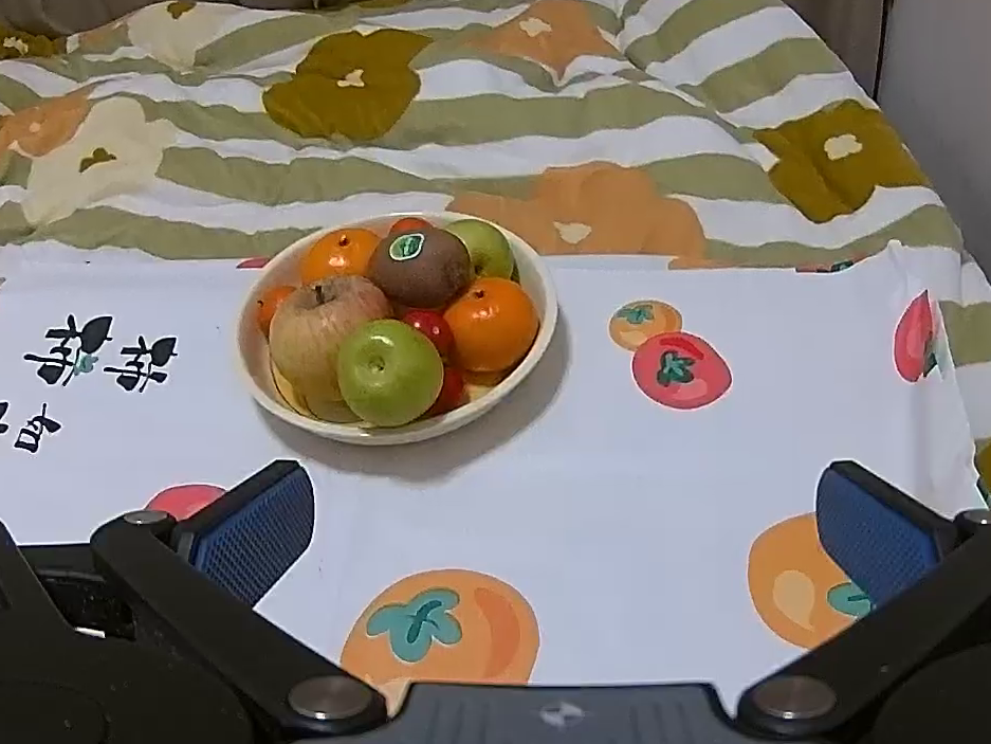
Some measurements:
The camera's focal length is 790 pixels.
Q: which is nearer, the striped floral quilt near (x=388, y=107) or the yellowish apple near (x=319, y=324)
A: The yellowish apple.
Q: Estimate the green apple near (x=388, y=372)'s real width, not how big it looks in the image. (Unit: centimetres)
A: ~5.4 centimetres.
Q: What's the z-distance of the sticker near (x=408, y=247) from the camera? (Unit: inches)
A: ~17.4 inches.
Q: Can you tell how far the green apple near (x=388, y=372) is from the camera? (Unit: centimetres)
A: ~37.5 centimetres.
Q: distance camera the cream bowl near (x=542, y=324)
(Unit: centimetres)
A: ~46.1 centimetres.
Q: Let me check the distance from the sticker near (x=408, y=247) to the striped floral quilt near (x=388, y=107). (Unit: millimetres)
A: ~652 millimetres.
